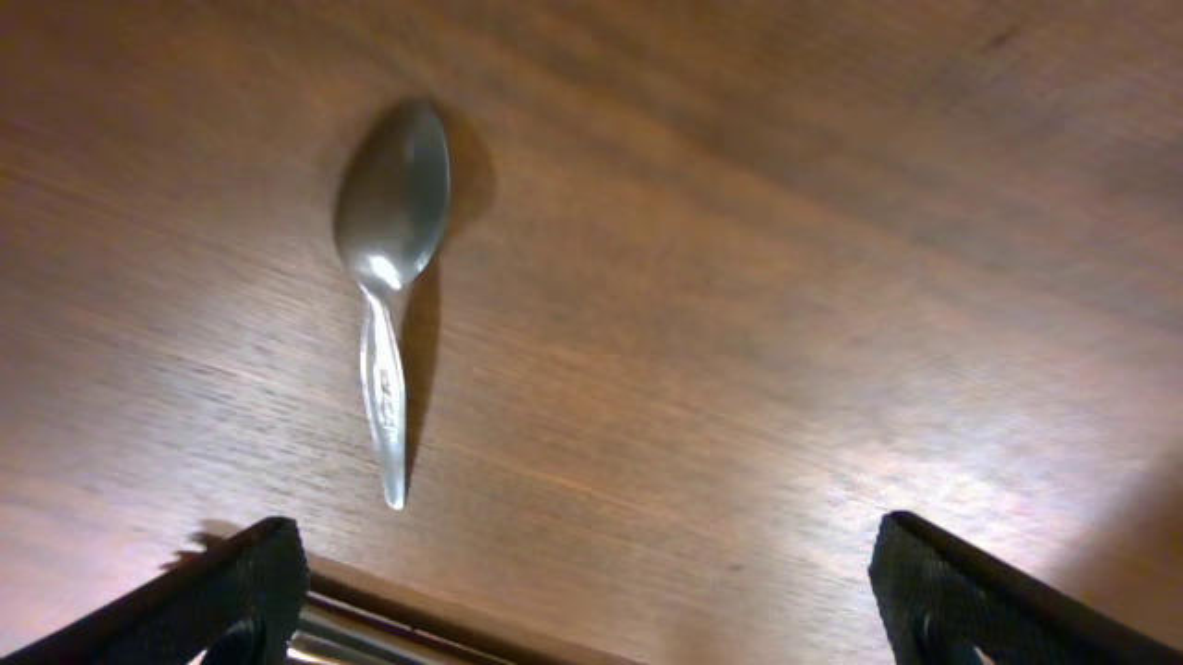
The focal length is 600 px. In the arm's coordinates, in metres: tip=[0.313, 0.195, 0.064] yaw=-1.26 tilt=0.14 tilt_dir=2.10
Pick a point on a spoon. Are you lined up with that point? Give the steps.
Spoon: pixel (396, 191)
Where the gripper would land: (628, 333)
Gap right in the image ≈ -0.054 m
Gap up in the image ≈ 0.039 m
Image right, in the arm's axes = (cos(yaw), sin(yaw)) = (cos(-1.26), sin(-1.26)) = (0.306, -0.952)
Image up, in the arm's axes = (-sin(yaw), cos(yaw)) = (0.952, 0.306)
Move = gap right × image right + gap up × image up = -0.054 × (0.306, -0.952) + 0.039 × (0.952, 0.306) = (0.021, 0.063) m
New position = tip + move = (0.313, 0.195) + (0.021, 0.063) = (0.334, 0.258) m
Distance to move = √(0.021² + 0.063²) = 0.066 m
Lined up (within 0.02 m)? 0.066 ≥ 0.02, so no
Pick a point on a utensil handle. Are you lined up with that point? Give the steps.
Utensil handle: pixel (383, 388)
Where the gripper would land: (628, 333)
Gap right in the image ≈ -0.067 m
Gap up in the image ≈ -0.017 m
Image right, in the arm's axes = (cos(yaw), sin(yaw)) = (cos(-1.26), sin(-1.26)) = (0.306, -0.952)
Image up, in the arm's axes = (-sin(yaw), cos(yaw)) = (0.952, 0.306)
Move = gap right × image right + gap up × image up = -0.067 × (0.306, -0.952) + (-0.017) × (0.952, 0.306) = (-0.037, 0.059) m
New position = tip + move = (0.313, 0.195) + (-0.037, 0.059) = (0.276, 0.254) m
Distance to move = √((-0.037)² + 0.059²) = 0.070 m
Lined up (within 0.02 m)? 0.070 ≥ 0.02, so no
